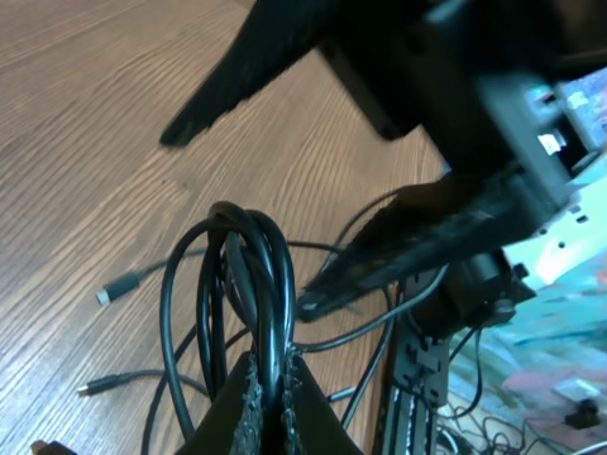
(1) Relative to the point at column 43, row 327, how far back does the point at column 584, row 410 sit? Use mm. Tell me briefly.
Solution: By about 1120 millimetres.
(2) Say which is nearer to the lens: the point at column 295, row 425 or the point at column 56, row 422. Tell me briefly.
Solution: The point at column 295, row 425 sits closer.
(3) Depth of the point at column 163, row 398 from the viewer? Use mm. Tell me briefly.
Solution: Close to 351 millimetres.
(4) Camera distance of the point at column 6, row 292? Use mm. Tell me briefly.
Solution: Roughly 342 millimetres from the viewpoint.
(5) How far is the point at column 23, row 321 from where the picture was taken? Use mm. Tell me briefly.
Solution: Roughly 334 millimetres.
